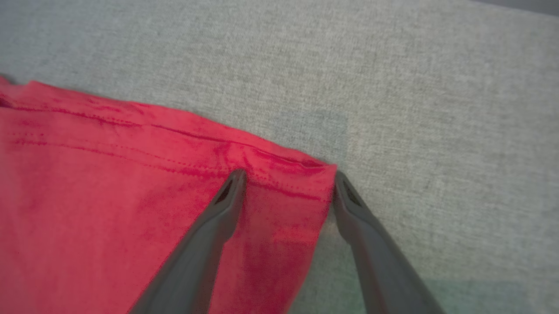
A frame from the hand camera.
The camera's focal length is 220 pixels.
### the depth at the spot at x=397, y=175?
roughly 11.1 cm

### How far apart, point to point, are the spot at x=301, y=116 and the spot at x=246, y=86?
roughly 3.8 cm

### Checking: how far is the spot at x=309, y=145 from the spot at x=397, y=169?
roughly 4.7 cm

